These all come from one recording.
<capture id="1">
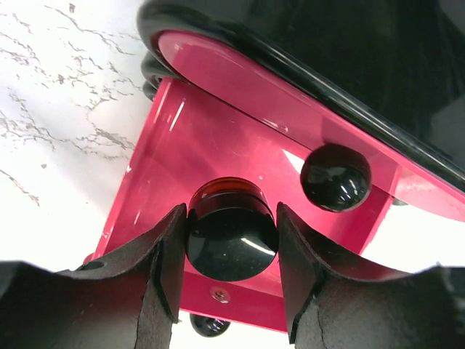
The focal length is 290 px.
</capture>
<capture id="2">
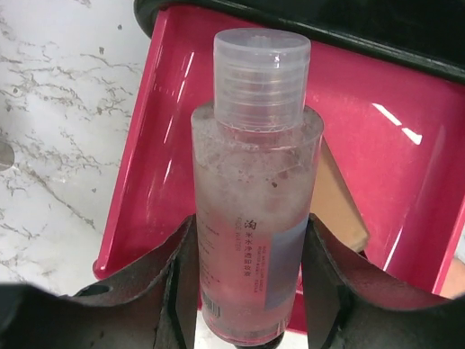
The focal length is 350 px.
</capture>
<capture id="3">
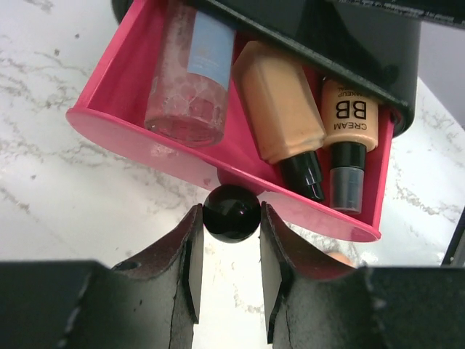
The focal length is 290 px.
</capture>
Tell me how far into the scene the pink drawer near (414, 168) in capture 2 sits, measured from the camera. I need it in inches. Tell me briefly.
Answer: That's 7.7 inches.
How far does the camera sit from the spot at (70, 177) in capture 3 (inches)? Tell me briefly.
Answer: Roughly 10.3 inches.
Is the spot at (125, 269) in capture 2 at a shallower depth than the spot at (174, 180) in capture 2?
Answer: Yes
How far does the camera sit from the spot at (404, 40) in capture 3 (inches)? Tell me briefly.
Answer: It's 7.2 inches away.
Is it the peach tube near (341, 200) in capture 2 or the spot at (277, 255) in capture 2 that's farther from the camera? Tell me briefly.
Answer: Farther: the peach tube near (341, 200) in capture 2
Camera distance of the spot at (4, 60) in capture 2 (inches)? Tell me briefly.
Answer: Its depth is about 12.5 inches.
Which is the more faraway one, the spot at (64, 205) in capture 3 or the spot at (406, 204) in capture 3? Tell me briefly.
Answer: The spot at (406, 204) in capture 3 is farther.
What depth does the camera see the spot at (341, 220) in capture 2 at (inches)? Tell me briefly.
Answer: Looks like 6.8 inches.
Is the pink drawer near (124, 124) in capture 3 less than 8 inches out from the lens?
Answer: Yes
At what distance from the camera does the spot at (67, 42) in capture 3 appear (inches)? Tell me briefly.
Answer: Depth: 11.2 inches.
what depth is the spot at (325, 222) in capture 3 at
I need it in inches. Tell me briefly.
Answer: The depth is 6.7 inches.
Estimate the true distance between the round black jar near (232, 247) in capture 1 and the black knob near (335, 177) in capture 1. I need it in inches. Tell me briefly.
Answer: Best guess: 2.1 inches.
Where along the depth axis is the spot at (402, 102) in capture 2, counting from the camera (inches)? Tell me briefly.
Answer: 7.4 inches or so.
